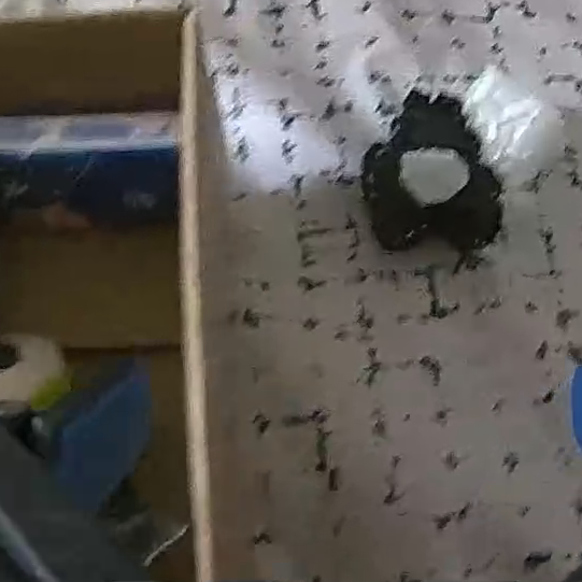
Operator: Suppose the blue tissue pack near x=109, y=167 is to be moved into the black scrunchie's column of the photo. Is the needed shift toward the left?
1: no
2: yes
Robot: 1
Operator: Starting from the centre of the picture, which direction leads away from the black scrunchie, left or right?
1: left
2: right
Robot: 1
